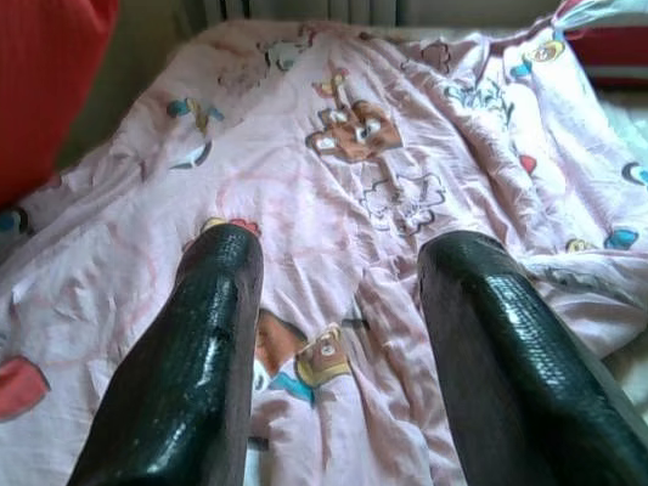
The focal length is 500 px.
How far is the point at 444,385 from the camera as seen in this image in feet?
0.307

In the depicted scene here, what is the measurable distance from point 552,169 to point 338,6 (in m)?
0.806

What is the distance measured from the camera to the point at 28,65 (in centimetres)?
46.1

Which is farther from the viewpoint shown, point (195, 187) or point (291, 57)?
point (291, 57)

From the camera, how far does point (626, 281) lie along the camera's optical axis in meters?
0.484

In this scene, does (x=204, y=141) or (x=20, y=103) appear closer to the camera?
(x=20, y=103)

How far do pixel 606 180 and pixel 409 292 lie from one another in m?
0.358

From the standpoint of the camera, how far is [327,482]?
326 mm

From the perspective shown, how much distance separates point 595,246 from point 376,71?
0.566 metres

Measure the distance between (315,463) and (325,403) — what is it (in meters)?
0.053

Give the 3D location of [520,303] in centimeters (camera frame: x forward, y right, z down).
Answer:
(7.1, 2.8, 0.8)

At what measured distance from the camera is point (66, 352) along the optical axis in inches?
18.27

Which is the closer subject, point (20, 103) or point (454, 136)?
point (20, 103)

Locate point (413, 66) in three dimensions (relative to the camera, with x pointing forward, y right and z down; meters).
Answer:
(0.961, 0.176, -0.349)

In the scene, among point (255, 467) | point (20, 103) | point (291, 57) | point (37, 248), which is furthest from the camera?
point (291, 57)

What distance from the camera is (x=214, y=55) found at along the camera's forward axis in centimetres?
99.5

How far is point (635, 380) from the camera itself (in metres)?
0.460

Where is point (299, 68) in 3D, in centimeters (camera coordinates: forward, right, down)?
(96.5, -4.9, -34.8)

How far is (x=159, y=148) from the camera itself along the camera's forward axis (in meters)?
0.719

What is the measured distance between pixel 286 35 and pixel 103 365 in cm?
86.8

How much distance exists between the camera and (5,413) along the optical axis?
420 mm

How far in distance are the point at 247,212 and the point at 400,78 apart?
1.549ft

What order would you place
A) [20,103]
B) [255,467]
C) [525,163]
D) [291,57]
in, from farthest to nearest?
[291,57] > [525,163] > [20,103] > [255,467]
